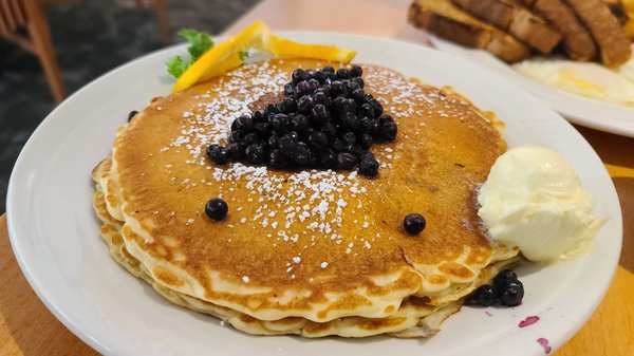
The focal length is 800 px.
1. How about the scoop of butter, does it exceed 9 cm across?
No.
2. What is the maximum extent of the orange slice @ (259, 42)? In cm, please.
9
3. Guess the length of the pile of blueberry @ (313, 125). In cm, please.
8
